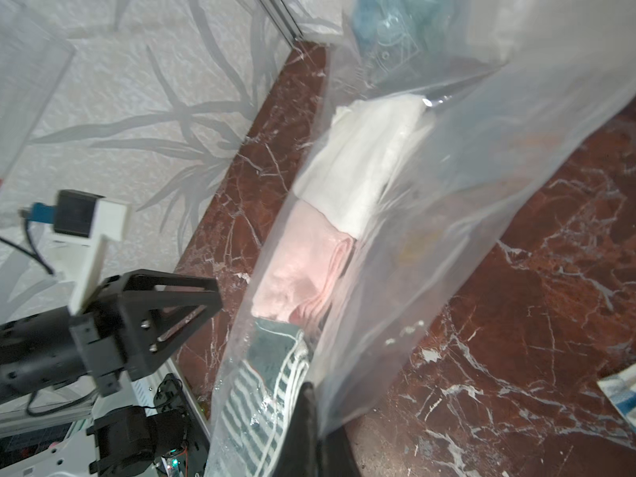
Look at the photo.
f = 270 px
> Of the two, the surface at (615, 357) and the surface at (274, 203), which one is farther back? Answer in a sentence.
That's the surface at (274, 203).
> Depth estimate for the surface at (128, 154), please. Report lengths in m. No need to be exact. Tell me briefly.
0.54 m.
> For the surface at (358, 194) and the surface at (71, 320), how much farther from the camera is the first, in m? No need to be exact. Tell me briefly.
by 0.18 m
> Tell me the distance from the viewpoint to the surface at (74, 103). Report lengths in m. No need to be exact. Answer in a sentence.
It's 0.45 m away.
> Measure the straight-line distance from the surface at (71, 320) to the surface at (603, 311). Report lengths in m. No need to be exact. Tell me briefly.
Around 0.47 m, point to point.
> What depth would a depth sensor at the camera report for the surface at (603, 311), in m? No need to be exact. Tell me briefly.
Somewhere near 0.27 m.
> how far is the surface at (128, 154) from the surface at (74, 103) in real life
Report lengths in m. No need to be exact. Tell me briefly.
Just about 0.11 m.
